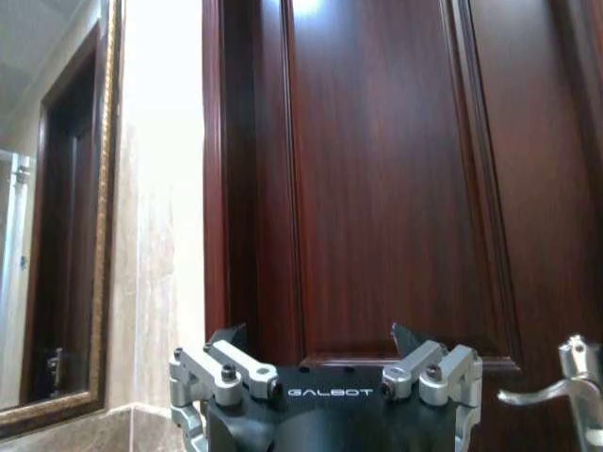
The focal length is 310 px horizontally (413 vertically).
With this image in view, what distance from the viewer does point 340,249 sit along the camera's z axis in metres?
0.676

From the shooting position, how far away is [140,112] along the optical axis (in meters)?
1.102

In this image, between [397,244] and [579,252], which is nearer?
[579,252]

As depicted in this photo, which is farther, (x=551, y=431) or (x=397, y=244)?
(x=397, y=244)

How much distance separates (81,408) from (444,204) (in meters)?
0.981

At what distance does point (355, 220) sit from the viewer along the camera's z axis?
2.172ft

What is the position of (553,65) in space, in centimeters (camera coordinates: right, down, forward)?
(38.2, -19.2, 47.0)

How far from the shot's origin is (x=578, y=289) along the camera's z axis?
42.9 centimetres

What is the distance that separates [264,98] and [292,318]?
46.7 centimetres

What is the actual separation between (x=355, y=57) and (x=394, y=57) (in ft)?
0.319

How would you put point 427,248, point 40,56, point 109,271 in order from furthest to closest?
point 40,56 > point 109,271 > point 427,248

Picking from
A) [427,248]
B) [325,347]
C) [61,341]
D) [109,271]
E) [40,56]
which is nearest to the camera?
[427,248]

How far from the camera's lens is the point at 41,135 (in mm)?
1674

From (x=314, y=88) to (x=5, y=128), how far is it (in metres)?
2.481

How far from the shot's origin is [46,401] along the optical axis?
0.752 metres

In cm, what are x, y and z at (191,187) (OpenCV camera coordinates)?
(-33.3, -9.6, 89.3)

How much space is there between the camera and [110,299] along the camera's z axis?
0.915 meters

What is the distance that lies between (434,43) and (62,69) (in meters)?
1.747

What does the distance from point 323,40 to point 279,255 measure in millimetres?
420

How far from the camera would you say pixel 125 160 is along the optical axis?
1.022m

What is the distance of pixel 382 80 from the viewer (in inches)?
25.81

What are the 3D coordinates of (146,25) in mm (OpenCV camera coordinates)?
(-581, -563, 1108)

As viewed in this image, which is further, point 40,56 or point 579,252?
point 40,56
